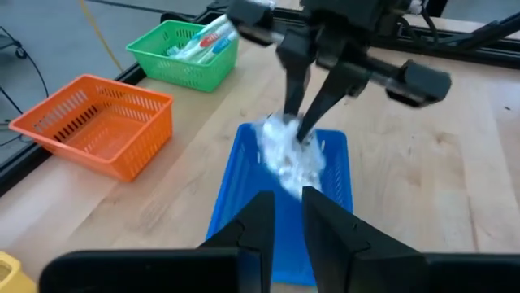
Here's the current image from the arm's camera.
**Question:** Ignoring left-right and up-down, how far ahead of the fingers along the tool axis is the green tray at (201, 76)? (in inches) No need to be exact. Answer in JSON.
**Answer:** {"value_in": 12}

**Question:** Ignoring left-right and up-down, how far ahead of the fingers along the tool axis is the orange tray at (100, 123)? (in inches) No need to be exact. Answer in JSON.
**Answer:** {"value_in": 10}

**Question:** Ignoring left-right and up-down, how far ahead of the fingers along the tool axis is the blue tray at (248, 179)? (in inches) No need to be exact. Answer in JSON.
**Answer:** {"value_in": 7}

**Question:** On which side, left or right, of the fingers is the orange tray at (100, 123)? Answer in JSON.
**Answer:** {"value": "left"}

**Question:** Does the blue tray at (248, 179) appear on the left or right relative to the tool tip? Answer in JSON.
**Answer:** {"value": "left"}

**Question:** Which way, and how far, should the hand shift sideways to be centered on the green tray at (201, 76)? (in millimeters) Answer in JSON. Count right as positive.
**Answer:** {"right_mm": -102}

